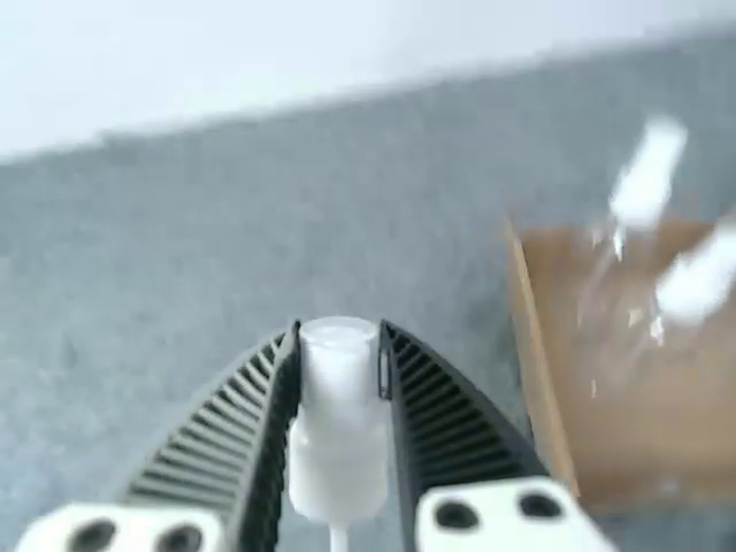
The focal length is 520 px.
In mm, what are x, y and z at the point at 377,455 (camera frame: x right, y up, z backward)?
(3, -47, -139)

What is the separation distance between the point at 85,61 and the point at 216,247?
0.841 ft

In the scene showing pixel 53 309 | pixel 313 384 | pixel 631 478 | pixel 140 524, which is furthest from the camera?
pixel 53 309

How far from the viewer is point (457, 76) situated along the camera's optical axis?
0.601 m

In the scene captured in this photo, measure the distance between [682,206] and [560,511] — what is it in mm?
491

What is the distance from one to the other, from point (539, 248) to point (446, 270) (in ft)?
0.291

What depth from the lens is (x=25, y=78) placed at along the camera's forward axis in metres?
0.568

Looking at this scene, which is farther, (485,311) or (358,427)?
(485,311)

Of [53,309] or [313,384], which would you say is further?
[53,309]

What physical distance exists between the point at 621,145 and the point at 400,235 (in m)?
0.244

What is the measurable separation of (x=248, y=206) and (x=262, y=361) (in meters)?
0.435

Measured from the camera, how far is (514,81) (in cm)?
58.9

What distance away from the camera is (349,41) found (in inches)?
22.72

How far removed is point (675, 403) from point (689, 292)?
0.151m

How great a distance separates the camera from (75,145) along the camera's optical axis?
625 mm

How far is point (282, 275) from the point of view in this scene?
0.478 meters

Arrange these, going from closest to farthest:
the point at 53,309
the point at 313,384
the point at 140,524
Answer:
the point at 140,524, the point at 313,384, the point at 53,309

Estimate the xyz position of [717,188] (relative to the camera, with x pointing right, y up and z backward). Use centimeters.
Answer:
(32.4, 8.7, -48.2)

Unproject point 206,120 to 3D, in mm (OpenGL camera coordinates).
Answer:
(-192, 193, -620)

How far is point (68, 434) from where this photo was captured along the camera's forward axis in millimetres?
408

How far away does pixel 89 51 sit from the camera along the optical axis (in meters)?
0.547

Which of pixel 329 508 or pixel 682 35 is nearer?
pixel 329 508

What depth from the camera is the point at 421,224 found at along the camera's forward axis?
493 mm
